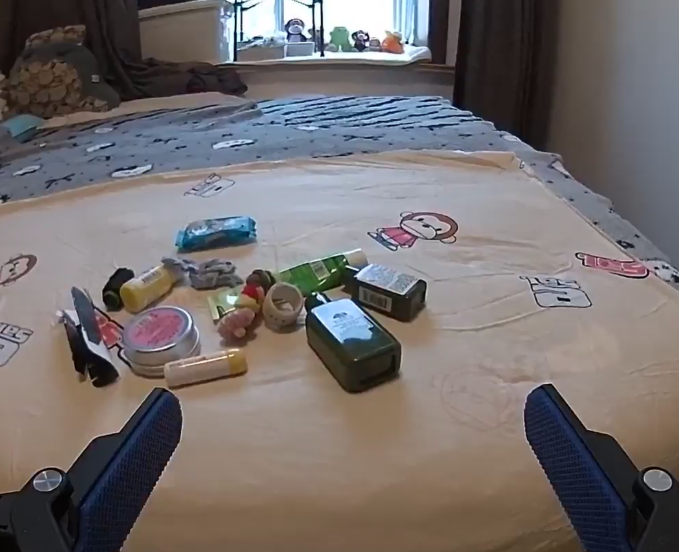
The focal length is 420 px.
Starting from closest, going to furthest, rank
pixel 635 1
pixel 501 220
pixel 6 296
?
pixel 6 296
pixel 501 220
pixel 635 1

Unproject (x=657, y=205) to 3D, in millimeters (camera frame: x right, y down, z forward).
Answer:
(1110, -247, 1169)

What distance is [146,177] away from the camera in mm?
702

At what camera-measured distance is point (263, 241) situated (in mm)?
518

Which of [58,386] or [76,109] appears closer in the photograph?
[58,386]

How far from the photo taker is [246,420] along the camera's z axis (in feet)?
0.949

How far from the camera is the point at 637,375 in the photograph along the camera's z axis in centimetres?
29.6

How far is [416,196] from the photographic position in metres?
0.631

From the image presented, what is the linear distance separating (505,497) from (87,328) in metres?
0.365

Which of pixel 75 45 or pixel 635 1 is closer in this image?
pixel 635 1

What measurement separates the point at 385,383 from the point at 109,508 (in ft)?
0.866

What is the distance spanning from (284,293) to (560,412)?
0.302 metres

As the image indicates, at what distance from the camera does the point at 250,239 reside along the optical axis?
1.711 ft

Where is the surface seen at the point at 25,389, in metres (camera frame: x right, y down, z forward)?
(-0.284, 0.102, 0.297)

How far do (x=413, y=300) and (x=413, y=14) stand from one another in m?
2.061

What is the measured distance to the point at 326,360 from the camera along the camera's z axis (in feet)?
1.083

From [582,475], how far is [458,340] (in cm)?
28.6

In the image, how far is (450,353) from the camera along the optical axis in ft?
1.128

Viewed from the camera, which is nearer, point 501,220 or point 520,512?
point 520,512

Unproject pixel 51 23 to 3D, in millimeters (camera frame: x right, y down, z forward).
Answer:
(-1319, -1141, 1343)

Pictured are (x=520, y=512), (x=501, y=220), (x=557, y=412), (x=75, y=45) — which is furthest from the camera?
(x=75, y=45)

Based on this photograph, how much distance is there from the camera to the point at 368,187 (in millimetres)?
664

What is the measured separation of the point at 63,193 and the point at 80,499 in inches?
31.85
